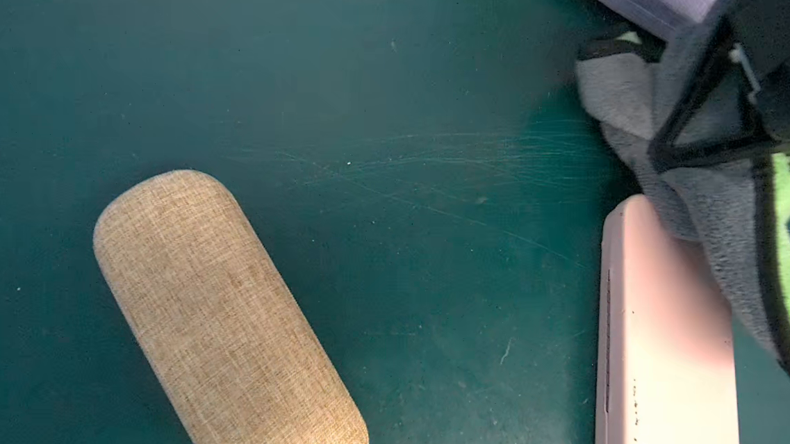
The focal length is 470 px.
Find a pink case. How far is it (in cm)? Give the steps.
Position in the image: (668, 428)
Edges: (599, 358), (733, 360)
Span in the image = sqrt((733 - 599)**2 + (360 - 358)**2) = 134 px
Real span ~ 7.2 cm
Depth = focal length * real span / span in the image = 470 * 7.2 / 134 = 25.3 cm
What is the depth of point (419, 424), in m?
0.235
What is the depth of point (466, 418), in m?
0.241
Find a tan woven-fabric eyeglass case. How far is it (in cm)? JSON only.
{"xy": [242, 367], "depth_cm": 19.6}
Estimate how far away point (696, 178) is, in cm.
22.9
